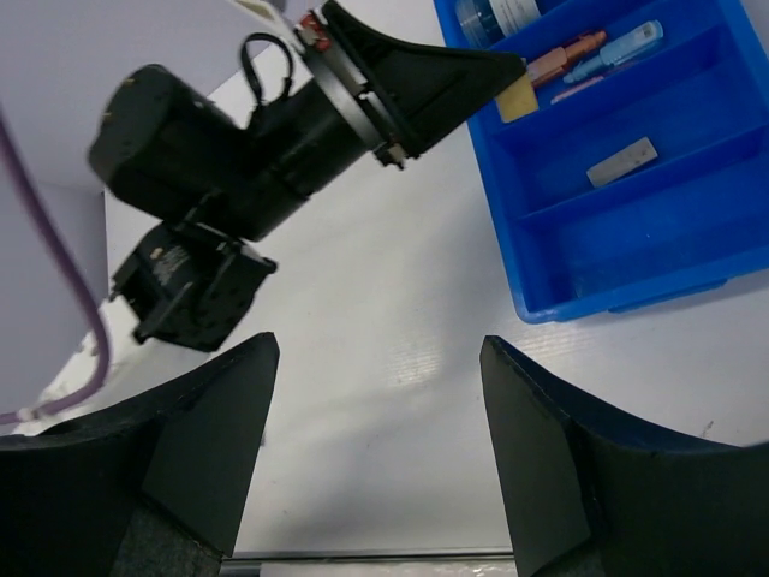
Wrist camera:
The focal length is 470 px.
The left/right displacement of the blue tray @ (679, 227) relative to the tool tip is 236 millimetres to the right.
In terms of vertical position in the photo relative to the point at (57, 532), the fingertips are further up.
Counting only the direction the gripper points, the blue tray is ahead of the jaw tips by 202 millimetres.
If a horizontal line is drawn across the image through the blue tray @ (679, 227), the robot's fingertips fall below it.
